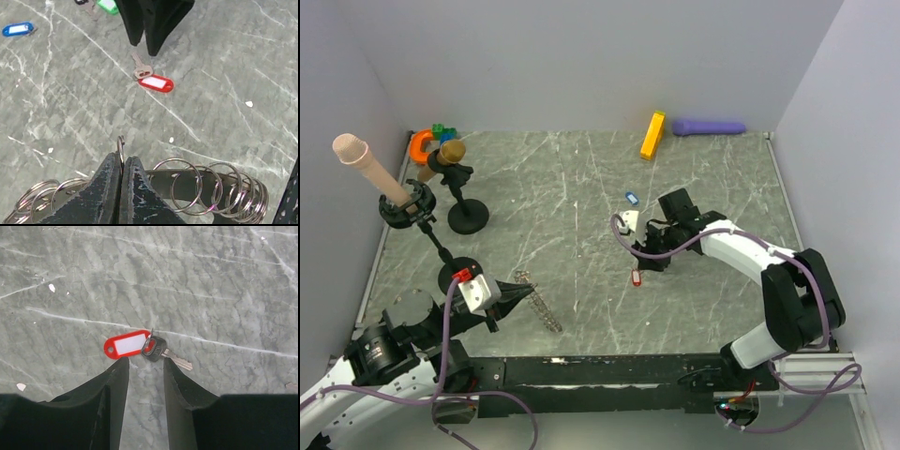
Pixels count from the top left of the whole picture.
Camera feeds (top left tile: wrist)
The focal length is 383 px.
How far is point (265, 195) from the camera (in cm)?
39.2
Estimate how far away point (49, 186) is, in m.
0.42
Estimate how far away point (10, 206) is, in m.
0.42
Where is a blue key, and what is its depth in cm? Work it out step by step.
Position in the image: (18, 29)
Edges: (1, 32), (34, 27)
Apparent size = sqrt((34 - 1)^2 + (32 - 27)^2) = 33 px
Actual size: about 5.0 cm
Distance = focal length * actual size / apparent size = 383 * 5.0 / 33 = 58.0 cm
